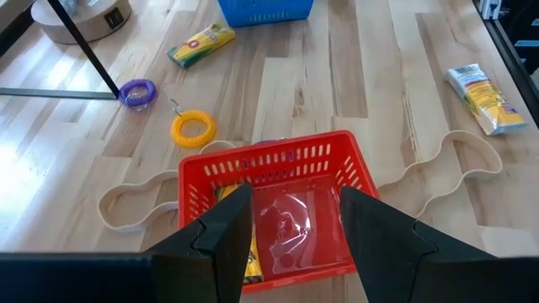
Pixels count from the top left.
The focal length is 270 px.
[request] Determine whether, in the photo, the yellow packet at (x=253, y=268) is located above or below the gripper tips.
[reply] below
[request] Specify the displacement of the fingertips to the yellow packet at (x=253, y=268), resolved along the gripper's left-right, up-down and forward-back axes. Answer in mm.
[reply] left by 23, then down by 91, then forward by 61
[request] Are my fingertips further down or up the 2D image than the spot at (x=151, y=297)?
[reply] up
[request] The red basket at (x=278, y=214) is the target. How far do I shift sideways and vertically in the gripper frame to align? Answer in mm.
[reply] left by 4, then down by 87
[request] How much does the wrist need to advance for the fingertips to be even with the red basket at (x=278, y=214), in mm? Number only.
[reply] 127
